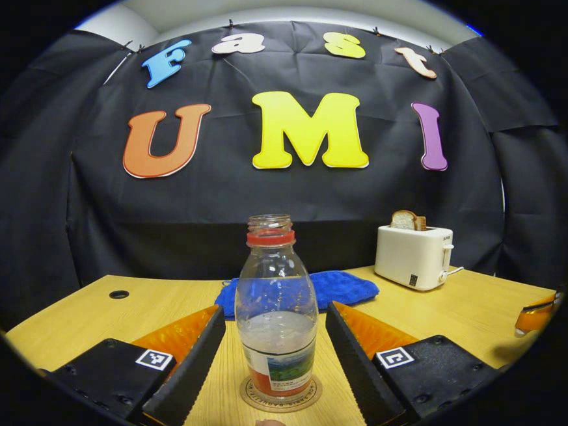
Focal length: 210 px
The point at (140, 235) is at a depth of 20 inches.
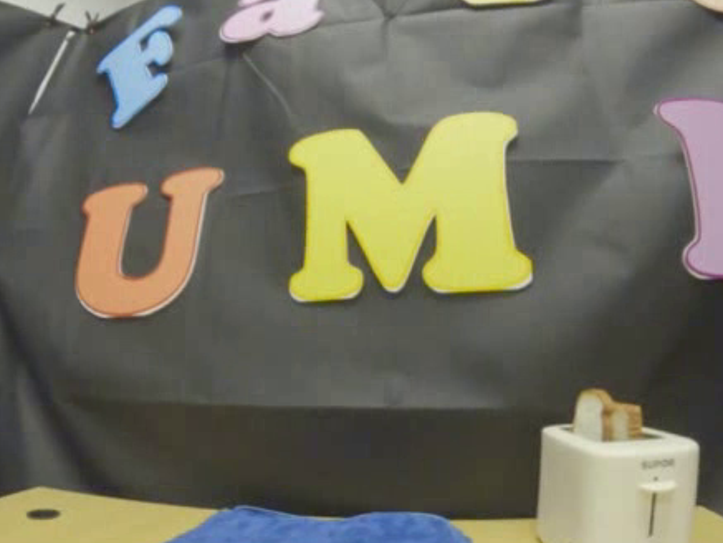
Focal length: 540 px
The point at (78, 330) is at a depth of 36 inches.
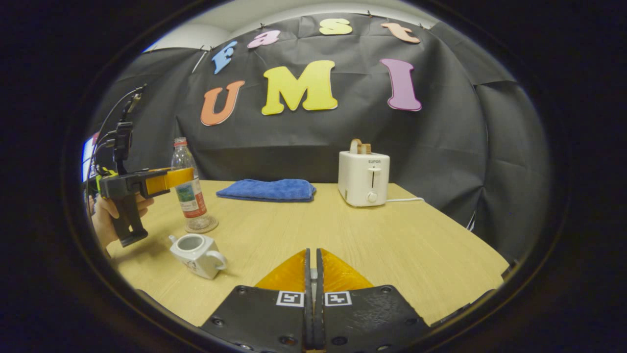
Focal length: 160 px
The lidless teapot @ (198, 254) is at a depth of 5 inches.
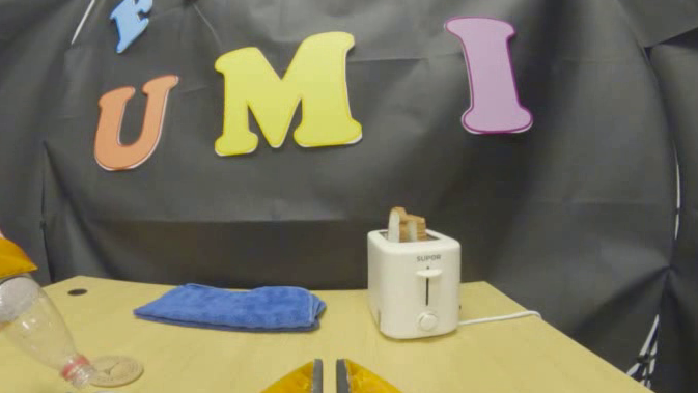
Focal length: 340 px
The blue cloth @ (231, 307) is at a depth of 23 inches.
